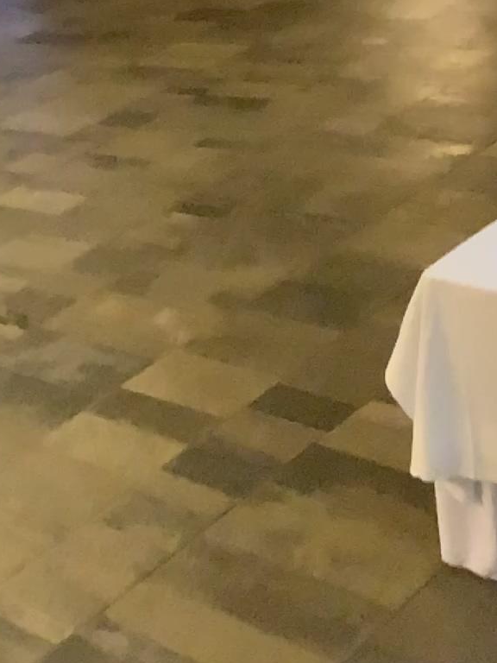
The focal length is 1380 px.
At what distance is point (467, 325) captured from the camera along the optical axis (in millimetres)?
2783

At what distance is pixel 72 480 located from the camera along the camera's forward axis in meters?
3.81

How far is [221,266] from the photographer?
487 centimetres

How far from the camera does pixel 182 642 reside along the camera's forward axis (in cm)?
310

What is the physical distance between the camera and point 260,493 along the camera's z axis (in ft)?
11.8

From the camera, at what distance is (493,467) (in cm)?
292

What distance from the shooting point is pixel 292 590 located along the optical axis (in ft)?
10.5
